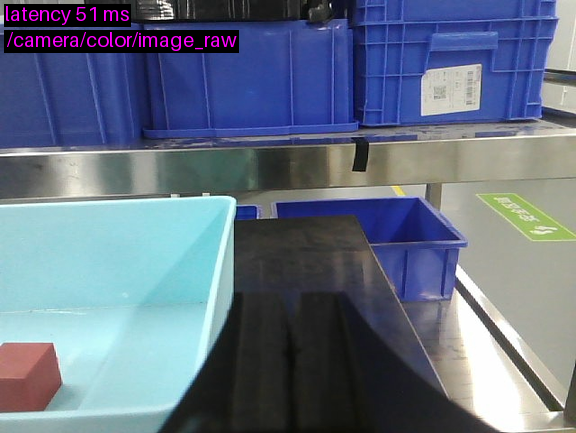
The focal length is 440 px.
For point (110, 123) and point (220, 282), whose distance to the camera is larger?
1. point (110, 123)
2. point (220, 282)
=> 1
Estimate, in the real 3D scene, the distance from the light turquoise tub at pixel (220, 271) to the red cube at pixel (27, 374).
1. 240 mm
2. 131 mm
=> 2
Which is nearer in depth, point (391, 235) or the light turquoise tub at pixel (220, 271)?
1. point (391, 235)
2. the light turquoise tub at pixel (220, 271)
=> 2
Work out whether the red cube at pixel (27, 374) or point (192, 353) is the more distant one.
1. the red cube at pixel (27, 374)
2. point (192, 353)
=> 2
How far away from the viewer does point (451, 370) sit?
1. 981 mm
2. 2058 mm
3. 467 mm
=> 1
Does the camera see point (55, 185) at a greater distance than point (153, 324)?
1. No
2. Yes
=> 2
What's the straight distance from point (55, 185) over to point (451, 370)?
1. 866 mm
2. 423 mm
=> 1
